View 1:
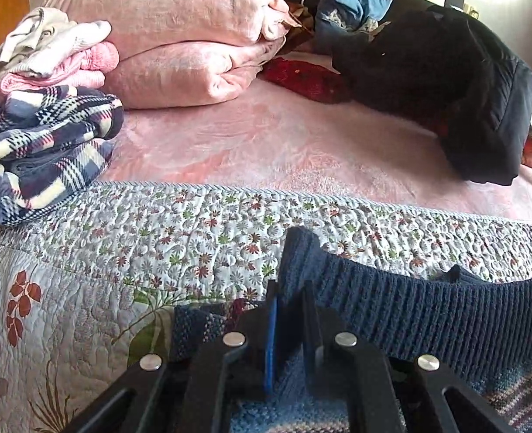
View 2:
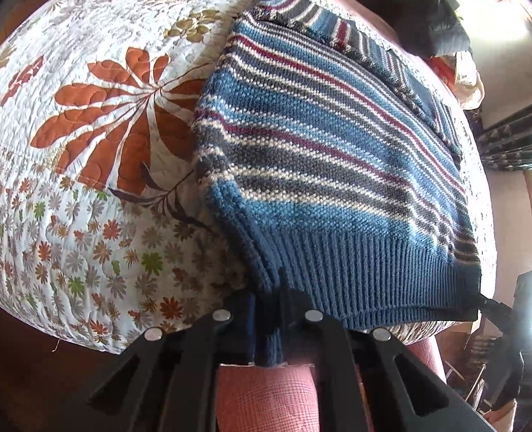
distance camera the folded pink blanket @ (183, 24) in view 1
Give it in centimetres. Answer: Around 37.7 centimeters.
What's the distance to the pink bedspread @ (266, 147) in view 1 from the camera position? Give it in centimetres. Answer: It's 43.5 centimeters away.
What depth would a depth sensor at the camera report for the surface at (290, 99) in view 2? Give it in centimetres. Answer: The surface at (290, 99) in view 2 sits about 18.4 centimeters away.
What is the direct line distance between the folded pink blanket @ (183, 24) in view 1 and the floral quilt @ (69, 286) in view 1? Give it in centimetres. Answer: Roughly 44.9 centimeters.
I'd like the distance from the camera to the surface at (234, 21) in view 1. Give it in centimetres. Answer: Roughly 38.7 centimeters.
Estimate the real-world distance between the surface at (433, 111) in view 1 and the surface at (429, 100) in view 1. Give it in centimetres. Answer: They're about 2.7 centimeters apart.
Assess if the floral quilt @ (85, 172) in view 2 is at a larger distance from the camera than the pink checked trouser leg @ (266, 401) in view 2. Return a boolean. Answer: False
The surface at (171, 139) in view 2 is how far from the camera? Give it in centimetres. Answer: 14.9 centimeters.
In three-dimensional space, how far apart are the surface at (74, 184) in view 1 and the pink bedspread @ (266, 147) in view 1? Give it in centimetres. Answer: I'd say 31.3 centimeters.
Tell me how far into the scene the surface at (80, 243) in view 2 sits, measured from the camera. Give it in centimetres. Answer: 10.4 centimeters, roughly.
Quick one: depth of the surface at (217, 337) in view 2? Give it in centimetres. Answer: That's 6.8 centimeters.
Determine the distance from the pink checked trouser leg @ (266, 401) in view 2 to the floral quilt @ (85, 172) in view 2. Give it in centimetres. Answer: It's about 26.9 centimeters.
